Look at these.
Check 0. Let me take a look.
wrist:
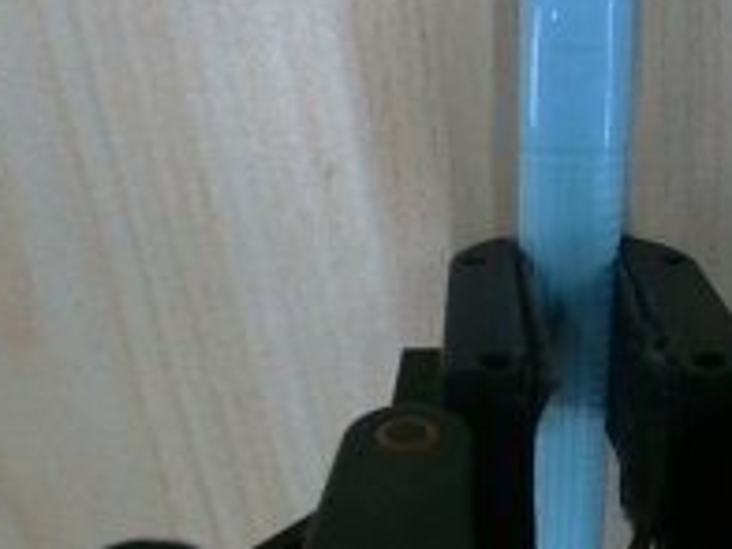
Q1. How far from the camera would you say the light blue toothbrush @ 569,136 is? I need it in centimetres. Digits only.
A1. 8

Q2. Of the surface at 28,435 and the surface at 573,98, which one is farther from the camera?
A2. surface at 28,435

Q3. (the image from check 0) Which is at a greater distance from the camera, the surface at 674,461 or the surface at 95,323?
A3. surface at 95,323

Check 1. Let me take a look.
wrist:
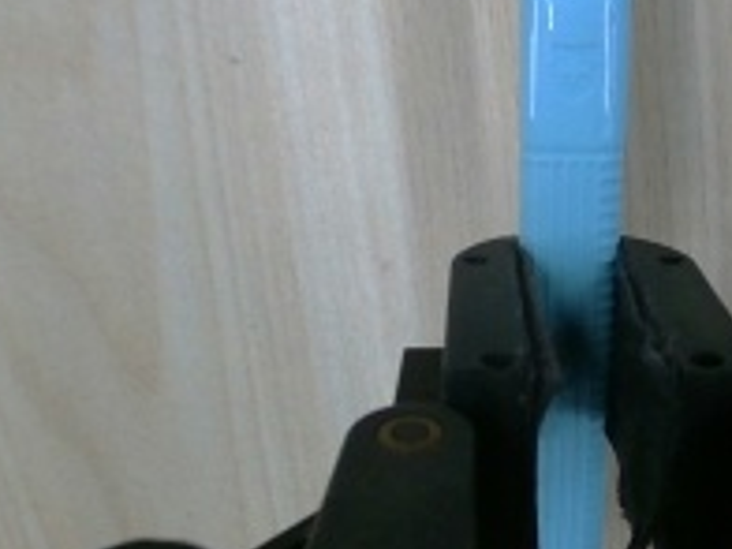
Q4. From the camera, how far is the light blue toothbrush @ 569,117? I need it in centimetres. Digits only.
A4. 8

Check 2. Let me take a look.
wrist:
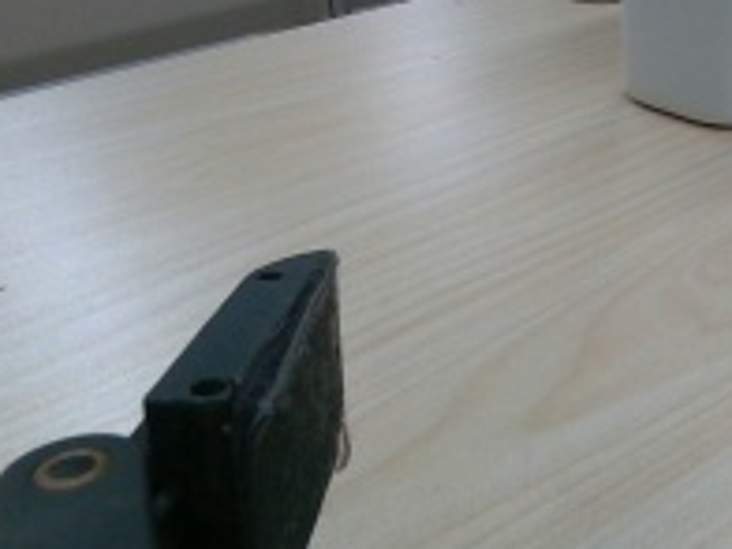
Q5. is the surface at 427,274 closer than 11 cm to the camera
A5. no

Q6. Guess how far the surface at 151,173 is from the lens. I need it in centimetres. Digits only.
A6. 33

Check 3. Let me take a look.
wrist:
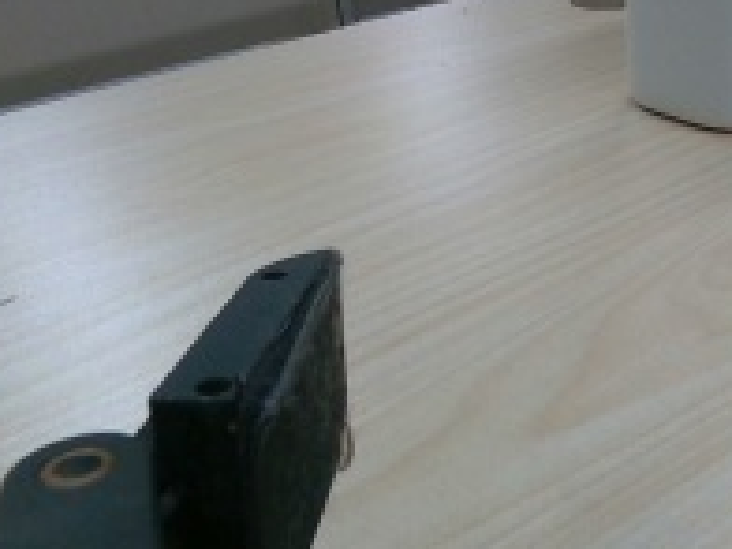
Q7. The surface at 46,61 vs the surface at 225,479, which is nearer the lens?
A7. surface at 225,479

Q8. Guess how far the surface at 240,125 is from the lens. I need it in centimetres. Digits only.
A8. 37

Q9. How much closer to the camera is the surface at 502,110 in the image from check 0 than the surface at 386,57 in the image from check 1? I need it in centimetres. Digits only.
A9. 4

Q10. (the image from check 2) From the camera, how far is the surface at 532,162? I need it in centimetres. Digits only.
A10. 29

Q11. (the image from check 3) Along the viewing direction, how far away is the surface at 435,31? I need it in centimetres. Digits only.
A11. 46

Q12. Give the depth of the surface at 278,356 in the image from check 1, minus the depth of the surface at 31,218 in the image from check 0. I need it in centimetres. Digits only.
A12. 4

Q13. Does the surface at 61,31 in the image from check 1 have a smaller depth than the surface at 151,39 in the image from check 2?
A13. yes

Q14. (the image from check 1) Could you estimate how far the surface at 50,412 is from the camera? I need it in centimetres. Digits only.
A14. 17

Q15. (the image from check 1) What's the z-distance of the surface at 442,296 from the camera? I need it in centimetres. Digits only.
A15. 14

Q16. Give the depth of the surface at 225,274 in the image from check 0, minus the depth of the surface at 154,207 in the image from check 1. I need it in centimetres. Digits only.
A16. -3

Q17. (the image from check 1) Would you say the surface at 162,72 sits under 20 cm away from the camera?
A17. yes

